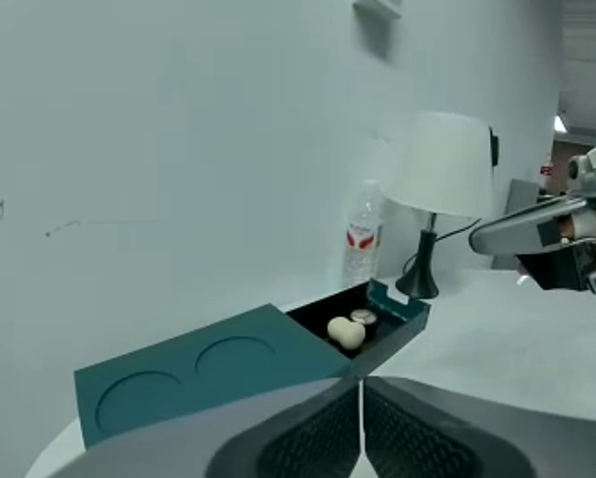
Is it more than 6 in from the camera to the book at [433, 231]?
I can't tell, because I don't see any book.
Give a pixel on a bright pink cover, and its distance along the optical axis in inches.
I can't answer that: there isn't a bright pink cover in the photo.
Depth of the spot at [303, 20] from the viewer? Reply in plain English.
Its depth is about 13.9 in.
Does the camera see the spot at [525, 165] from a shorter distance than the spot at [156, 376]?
nope
